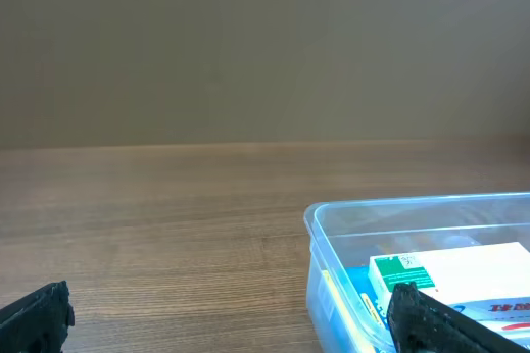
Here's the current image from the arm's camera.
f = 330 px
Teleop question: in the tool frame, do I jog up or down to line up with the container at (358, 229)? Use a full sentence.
To aim directly at the container at (358, 229), the end effector must shift, in its own frame, down.
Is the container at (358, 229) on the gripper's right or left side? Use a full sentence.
Horizontally, the container is offset from the gripper to the right.
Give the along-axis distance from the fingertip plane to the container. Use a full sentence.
Moving straight along its axis, the tool tip reaches the level of the container after 17.4cm.
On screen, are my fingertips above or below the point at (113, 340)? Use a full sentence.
In the picture, the fingertips are above the point at (113, 340).
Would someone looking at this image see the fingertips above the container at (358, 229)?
No.
